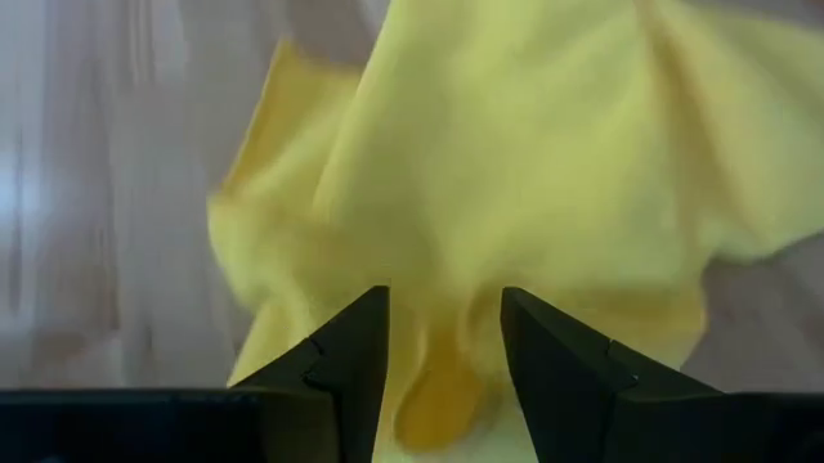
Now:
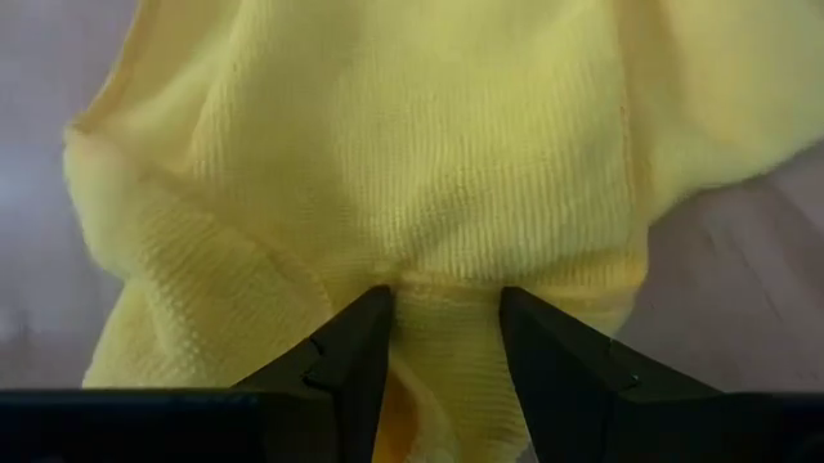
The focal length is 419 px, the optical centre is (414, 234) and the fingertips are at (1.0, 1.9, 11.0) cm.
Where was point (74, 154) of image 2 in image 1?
[216, 213]
